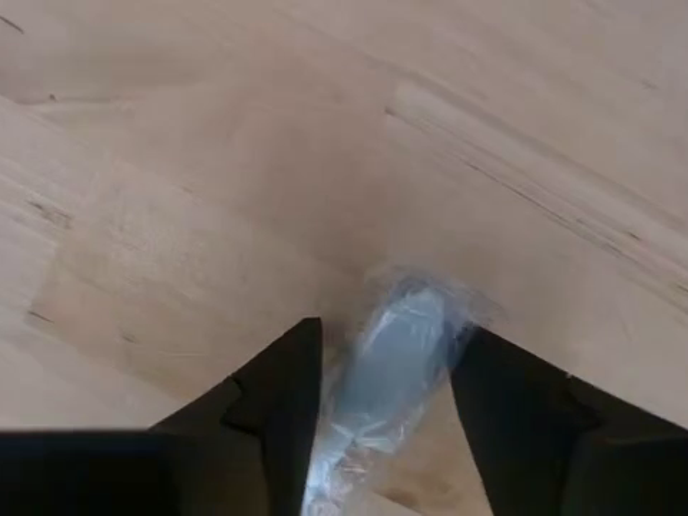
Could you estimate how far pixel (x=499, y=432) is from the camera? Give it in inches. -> 3.1 in
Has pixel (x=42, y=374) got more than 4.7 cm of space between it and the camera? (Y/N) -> Y
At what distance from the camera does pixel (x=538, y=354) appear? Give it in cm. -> 11.5 cm
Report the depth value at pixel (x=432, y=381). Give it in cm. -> 11.1 cm
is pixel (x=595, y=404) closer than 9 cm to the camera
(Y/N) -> Y
